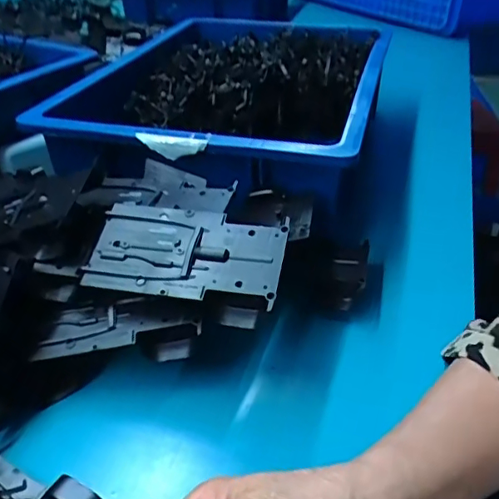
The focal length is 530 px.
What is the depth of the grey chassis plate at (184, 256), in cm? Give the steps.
Endpoints: (97, 242), (282, 265)
Real size ≈ 12.5 cm
Size in pixels = sqrt((282 - 97)^2 + (265 - 242)^2) = 186 px
Depth = focal length * real size / size in pixels = 530 * 12.5 / 186 = 35.6 cm
